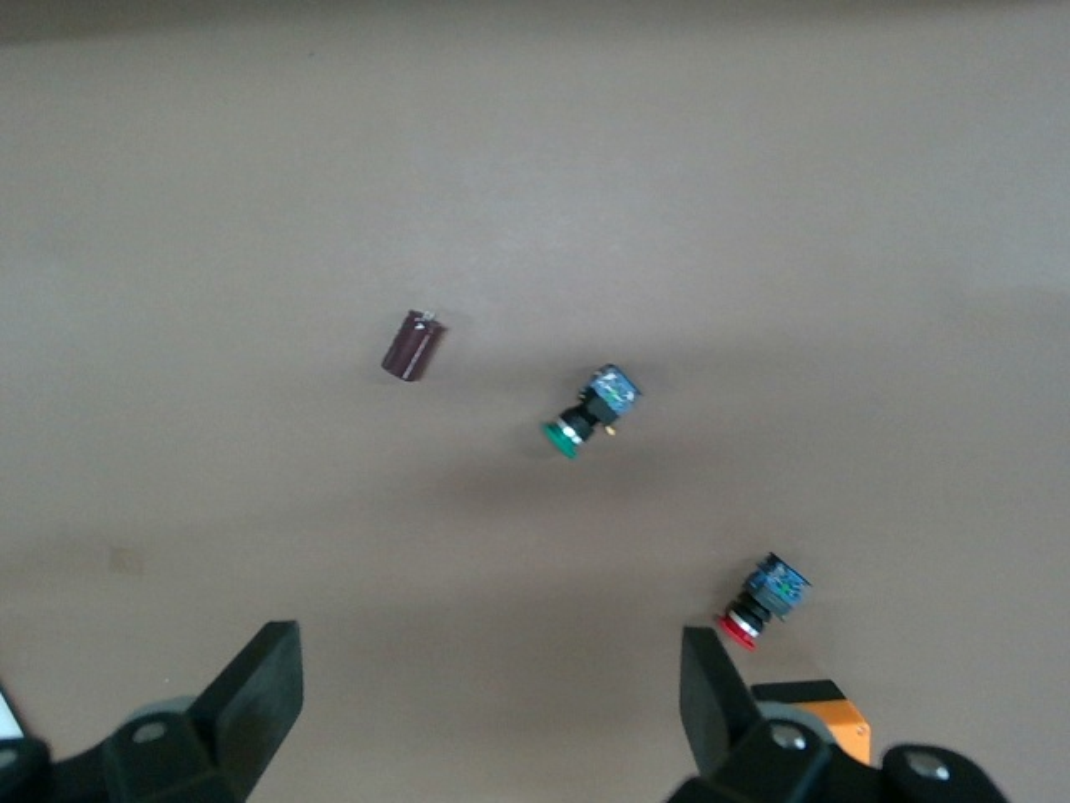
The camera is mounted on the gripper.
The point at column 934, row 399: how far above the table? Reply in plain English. Measured up from the table, the point at column 934, row 399 is at 0.0 cm.
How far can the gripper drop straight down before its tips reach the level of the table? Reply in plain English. The fingertips are 38.2 cm off the table.
